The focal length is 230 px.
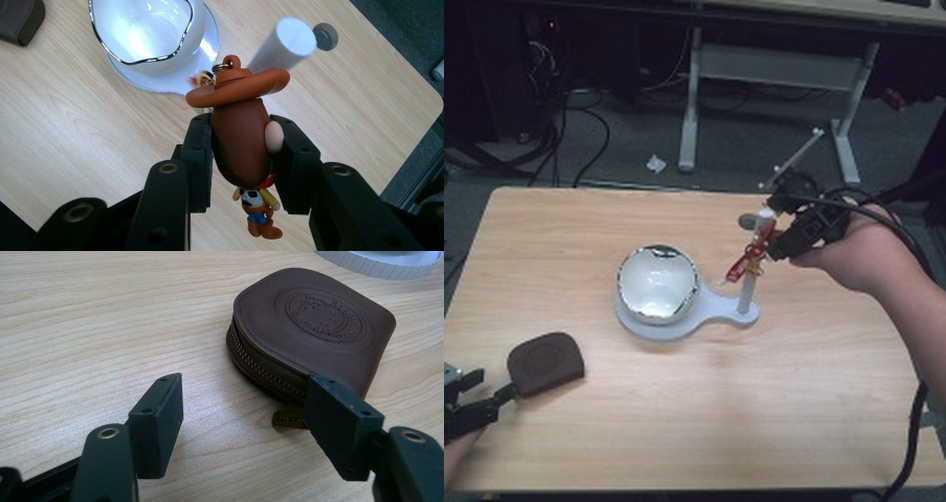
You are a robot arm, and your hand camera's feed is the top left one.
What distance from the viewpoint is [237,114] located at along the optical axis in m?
0.092

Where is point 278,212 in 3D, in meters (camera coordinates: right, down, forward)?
(0.088, 0.136, 0.352)

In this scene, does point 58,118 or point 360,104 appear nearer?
point 58,118

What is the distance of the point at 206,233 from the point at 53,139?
0.833ft

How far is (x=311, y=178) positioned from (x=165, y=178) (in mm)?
47

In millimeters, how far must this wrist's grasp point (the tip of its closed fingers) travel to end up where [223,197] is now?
251

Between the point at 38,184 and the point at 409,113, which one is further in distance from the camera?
the point at 409,113

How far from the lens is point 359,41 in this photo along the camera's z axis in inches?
15.67

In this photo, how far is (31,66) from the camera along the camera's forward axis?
1.039 feet

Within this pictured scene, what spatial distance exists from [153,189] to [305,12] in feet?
1.377

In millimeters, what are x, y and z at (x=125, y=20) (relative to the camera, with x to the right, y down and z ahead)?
(-132, -144, 310)

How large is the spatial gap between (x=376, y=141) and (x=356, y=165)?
57 millimetres

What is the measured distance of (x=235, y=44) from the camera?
1.189ft

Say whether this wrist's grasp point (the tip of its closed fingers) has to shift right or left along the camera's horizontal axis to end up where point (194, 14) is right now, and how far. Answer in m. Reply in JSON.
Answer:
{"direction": "left", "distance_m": 0.039}

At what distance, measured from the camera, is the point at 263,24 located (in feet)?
1.223

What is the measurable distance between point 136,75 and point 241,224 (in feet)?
0.880

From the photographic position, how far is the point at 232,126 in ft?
0.302

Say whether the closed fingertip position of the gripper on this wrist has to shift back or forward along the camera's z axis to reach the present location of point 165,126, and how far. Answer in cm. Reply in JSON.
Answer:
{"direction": "forward", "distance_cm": 22.5}

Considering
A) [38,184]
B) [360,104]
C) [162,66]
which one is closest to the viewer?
[162,66]

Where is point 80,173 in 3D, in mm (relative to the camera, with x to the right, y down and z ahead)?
(-195, 67, 315)

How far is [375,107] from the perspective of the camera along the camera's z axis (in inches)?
15.45

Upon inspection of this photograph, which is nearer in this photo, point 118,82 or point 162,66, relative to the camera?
point 162,66

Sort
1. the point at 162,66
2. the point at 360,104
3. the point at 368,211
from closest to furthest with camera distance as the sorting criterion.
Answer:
the point at 368,211 < the point at 162,66 < the point at 360,104

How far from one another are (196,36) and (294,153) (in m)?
0.231

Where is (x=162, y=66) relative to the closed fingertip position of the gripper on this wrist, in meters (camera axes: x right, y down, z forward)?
(-0.079, -0.076, 0.156)

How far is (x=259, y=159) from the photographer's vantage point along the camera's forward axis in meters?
0.090

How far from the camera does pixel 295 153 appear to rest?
0.243ft
